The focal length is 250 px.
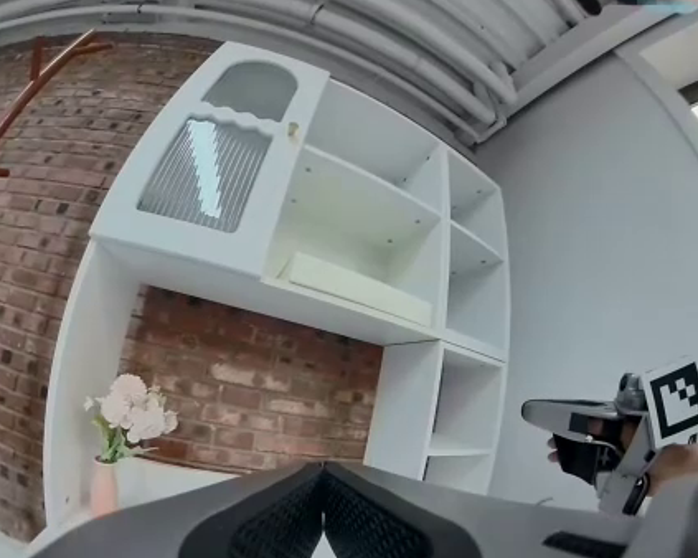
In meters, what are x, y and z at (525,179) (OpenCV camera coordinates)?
(0.892, -0.538, 1.163)

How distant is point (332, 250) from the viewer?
75.9 cm

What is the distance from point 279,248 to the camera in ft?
2.243

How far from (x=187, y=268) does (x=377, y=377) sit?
650 mm

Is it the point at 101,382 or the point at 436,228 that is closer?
the point at 101,382

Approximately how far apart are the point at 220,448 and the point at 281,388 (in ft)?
0.789

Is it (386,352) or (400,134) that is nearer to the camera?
(386,352)

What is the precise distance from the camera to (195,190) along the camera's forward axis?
1.269 feet

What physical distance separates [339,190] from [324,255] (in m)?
0.193

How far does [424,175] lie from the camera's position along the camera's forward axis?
0.812 metres

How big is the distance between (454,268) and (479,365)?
350 mm

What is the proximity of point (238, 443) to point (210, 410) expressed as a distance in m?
0.122

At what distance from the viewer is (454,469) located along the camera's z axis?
0.601 meters

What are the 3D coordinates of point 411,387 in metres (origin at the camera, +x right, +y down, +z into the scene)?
(0.157, 0.255, 0.560)

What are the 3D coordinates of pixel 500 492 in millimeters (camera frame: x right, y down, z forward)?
(638, 791, 687)

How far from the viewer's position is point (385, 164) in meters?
0.892

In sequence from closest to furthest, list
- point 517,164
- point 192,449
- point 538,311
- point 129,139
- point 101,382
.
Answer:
point 101,382 → point 192,449 → point 129,139 → point 538,311 → point 517,164

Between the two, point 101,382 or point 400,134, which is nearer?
point 101,382

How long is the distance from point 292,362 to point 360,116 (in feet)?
2.527

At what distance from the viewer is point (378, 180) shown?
59.1 centimetres

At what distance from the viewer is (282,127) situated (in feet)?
1.640

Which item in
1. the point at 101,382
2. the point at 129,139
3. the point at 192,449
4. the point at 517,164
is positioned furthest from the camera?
the point at 517,164

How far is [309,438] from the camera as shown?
2.046ft
